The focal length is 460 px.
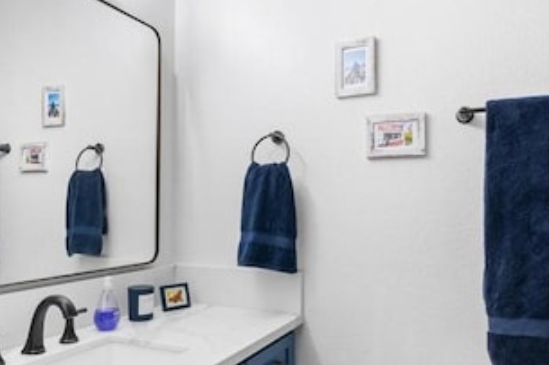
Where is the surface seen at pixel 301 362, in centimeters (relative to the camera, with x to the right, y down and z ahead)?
(10, 66, 165)

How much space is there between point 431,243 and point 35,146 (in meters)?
1.26

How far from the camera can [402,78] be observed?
1.54m

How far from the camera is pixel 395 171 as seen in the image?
1529 mm

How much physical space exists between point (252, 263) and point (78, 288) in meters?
0.58

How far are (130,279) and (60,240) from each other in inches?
13.3

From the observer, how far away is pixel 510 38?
141 cm

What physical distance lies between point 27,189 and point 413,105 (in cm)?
122

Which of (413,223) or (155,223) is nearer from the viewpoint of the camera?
(413,223)

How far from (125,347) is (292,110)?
99 cm

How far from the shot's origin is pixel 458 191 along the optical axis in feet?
4.74

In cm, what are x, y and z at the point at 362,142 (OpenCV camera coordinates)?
(30, -13, 159)

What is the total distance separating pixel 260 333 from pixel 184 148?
2.84 feet

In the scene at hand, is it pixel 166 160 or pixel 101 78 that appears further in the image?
pixel 166 160

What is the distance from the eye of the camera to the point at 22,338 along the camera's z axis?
129 cm

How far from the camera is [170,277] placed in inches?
74.0

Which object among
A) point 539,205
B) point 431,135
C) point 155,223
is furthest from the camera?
point 155,223

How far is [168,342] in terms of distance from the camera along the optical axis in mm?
1356

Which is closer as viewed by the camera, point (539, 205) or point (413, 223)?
point (539, 205)

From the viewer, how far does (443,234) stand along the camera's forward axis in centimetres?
146

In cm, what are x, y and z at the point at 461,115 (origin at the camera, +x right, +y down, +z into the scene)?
(56, -20, 141)

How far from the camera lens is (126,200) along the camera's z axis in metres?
1.68

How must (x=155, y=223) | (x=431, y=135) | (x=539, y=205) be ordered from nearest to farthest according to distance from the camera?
1. (x=539, y=205)
2. (x=431, y=135)
3. (x=155, y=223)
